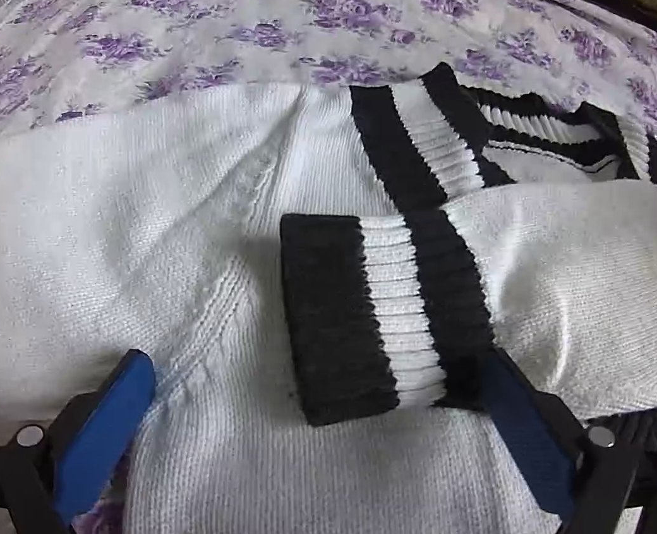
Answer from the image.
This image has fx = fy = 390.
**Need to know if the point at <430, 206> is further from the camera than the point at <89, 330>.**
yep

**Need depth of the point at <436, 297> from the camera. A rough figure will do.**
0.11 m

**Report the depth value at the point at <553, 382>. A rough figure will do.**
0.10 m

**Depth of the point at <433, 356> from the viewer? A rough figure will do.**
0.10 m

